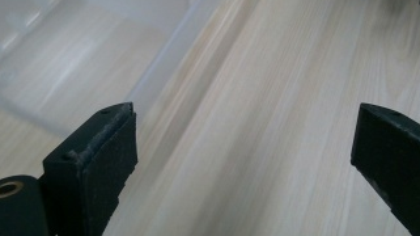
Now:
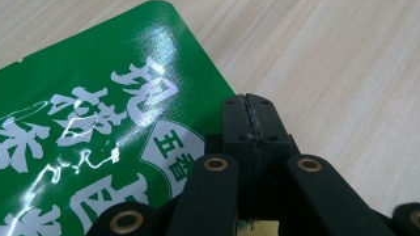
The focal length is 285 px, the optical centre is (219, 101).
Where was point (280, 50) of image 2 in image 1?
[154, 209]
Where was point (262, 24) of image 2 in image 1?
[140, 186]
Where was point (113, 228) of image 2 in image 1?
on the gripper
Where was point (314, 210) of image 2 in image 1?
on the gripper
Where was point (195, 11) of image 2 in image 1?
hidden
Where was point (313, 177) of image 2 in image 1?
on the gripper
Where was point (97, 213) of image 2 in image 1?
out of view
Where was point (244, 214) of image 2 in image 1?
on the gripper
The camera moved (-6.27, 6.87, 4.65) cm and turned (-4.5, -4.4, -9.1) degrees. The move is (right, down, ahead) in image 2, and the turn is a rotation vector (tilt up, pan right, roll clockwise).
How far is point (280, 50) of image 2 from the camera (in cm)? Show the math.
In image 1: (154, 209)
Lens distortion: small
Corrected for the turn = (154, 209) rotated by (4.5, 4.4, 9.1) degrees = (164, 173)
Disparity in y = 173 - 50 = 123 px
Pixels from centre = 173 - 101 = 72 px
Depth = (focal length × move down - pixels from centre × move ahead) / disparity = (285 × 6.87 - 72 × 4.65) / 123 = (1957.95 - 334.8) / 123 = 1623.15 / 123 = 13.2 cm
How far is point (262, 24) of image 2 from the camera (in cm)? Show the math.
In image 1: (140, 186)
Lens distortion: small
Corrected for the turn = (140, 186) rotated by (4.5, 4.4, 9.1) degrees = (154, 150)
Disparity in y = 150 - 24 = 126 px
Pixels from centre = 150 - 101 = 49 px
Depth = (focal length × move down - pixels from centre × move ahead) / disparity = (285 × 6.87 - 49 × 4.65) / 126 = (1957.95 - 227.85) / 126 = 1730.1 / 126 = 13.7 cm
